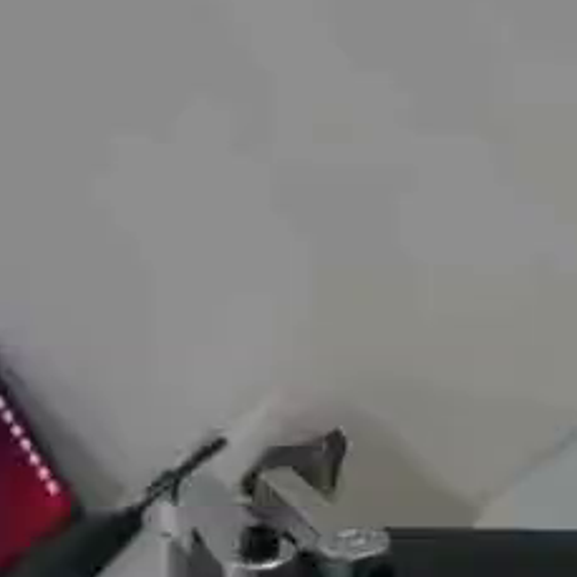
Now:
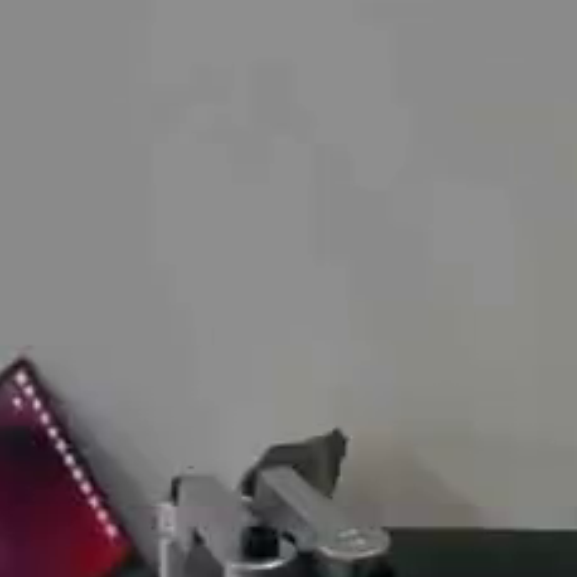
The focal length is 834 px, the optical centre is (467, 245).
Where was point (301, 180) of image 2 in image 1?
[241, 130]
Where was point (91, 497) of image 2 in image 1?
[32, 453]
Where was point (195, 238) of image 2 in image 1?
[133, 190]
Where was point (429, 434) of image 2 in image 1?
[374, 387]
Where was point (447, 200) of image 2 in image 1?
[390, 152]
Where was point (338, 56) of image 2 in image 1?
[279, 3]
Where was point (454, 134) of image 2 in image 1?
[398, 85]
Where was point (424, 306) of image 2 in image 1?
[368, 259]
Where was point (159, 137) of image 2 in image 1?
[94, 85]
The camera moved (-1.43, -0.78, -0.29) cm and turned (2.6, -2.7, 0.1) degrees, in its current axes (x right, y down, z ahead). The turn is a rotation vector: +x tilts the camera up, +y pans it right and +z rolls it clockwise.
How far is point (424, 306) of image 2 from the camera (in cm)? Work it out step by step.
In image 1: (368, 259)
Lens distortion: small
Without the rotation = (368, 259) rotated by (-2.6, 2.7, -0.1) degrees = (408, 297)
Disparity in x = 408 - 424 = -16 px
Pixels from centre = 408 - 467 = -59 px
Depth = (focal length * move right - pixels from centre * move ahead) / disparity = (834 * (-1.43) - (-59) * (-0.29)) / (-16) = (-1192.62 - 17.11) / (-16) = -1209.73 / (-16) = 75.6 cm
